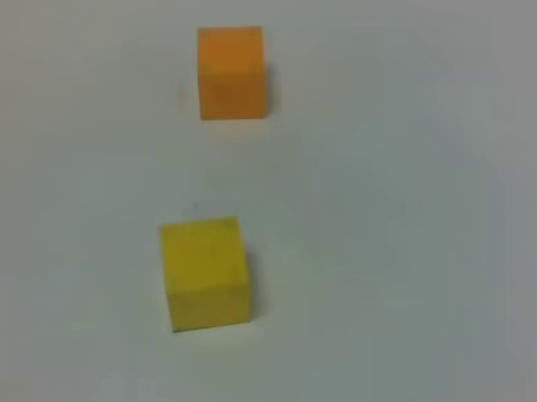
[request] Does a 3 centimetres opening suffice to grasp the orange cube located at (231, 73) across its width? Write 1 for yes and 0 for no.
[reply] 0
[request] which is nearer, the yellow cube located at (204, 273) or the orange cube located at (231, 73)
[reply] yellow cube
